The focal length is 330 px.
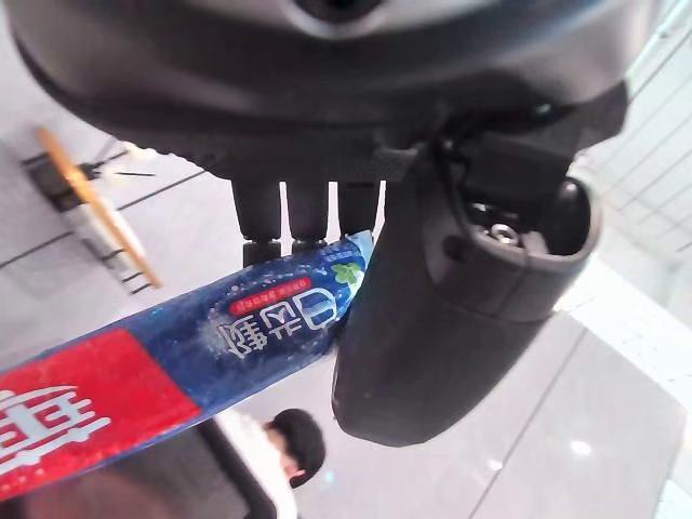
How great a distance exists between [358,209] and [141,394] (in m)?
0.093

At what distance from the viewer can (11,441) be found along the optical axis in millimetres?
85

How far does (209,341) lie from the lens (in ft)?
0.315

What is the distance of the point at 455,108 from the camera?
1.78 inches

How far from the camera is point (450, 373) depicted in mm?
64

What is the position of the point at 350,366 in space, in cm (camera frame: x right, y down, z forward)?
(0.1, 2.4, 8.0)

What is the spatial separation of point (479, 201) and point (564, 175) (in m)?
0.012

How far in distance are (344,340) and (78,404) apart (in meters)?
0.078

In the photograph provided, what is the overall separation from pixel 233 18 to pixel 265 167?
0.099 ft

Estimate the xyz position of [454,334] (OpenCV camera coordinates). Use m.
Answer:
(0.019, 0.011, 0.057)

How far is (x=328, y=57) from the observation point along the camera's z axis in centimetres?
4.1

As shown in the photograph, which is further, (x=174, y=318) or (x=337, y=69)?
(x=174, y=318)

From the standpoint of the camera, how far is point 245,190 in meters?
0.117

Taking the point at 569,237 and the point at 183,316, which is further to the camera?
the point at 183,316

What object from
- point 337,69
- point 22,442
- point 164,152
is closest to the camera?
point 337,69

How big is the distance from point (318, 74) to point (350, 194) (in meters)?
0.082

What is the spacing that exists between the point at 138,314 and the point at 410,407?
0.085 m

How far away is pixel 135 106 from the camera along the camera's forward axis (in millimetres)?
48

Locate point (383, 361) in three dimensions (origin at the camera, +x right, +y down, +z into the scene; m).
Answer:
(0.008, 0.020, 0.069)

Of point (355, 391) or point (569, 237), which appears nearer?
point (569, 237)

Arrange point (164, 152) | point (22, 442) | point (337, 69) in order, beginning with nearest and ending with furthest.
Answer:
point (337, 69), point (164, 152), point (22, 442)

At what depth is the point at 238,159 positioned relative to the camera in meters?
0.060

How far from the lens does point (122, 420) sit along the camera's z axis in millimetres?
91
